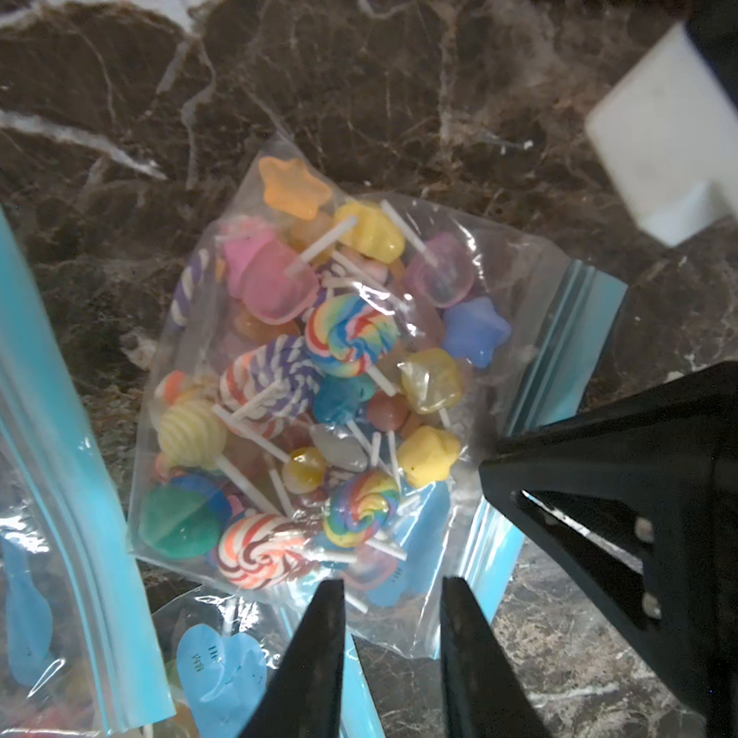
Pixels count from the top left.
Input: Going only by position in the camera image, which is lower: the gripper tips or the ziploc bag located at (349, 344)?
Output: the gripper tips
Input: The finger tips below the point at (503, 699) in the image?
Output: no
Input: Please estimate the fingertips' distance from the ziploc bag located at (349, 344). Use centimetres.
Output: 6.7 cm
